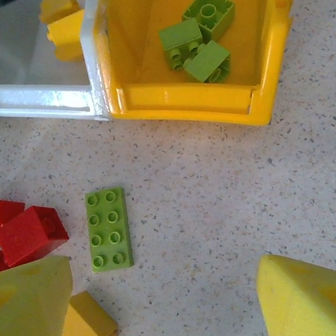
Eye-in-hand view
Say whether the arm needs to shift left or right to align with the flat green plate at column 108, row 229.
left

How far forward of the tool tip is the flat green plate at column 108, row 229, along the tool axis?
11.7 centimetres

